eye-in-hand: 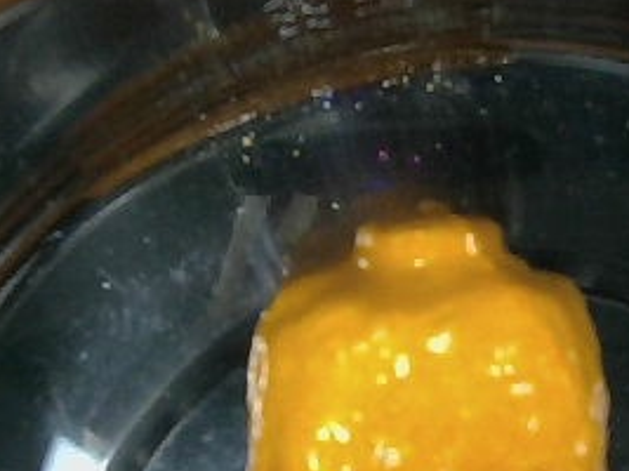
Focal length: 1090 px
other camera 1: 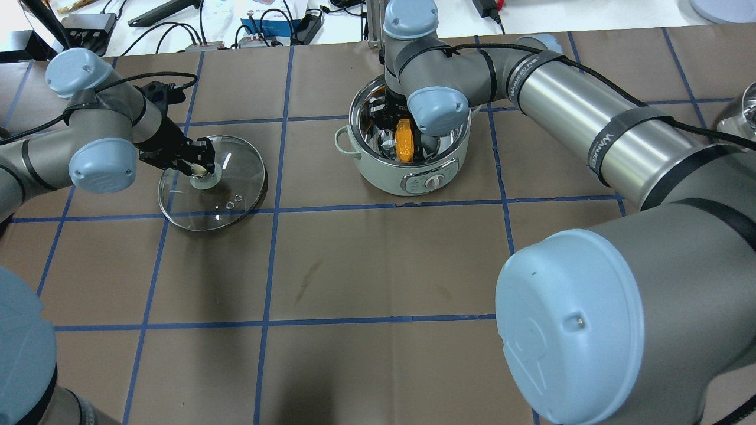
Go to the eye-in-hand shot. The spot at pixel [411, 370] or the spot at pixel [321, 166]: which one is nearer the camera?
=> spot at pixel [411, 370]
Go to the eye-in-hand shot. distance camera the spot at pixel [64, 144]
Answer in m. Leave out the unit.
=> 0.138
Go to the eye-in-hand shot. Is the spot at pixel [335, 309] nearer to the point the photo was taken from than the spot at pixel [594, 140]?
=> yes
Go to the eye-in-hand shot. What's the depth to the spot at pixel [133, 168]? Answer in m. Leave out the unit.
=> 0.153
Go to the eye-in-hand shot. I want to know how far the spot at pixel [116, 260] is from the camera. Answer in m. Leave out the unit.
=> 0.162
